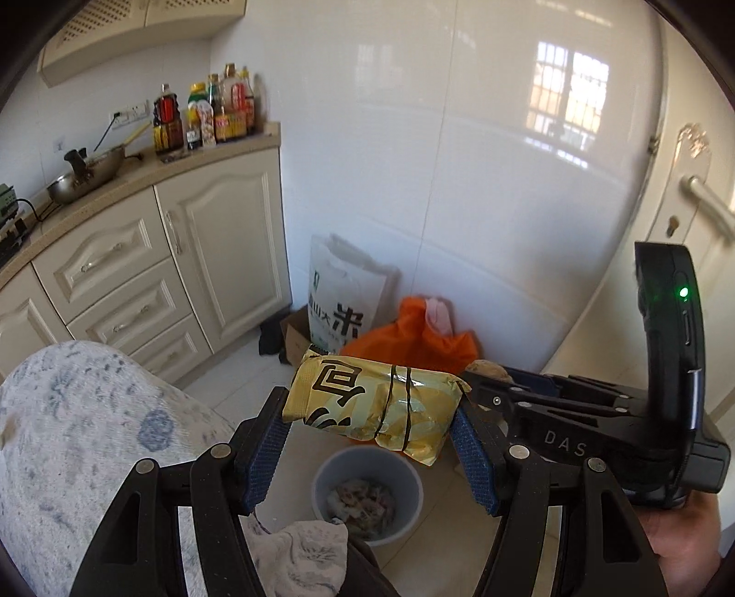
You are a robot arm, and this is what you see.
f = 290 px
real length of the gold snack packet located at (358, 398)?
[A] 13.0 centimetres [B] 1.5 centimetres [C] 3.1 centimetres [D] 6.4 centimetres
D

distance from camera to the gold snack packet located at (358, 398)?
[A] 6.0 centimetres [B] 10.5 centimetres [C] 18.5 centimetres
B

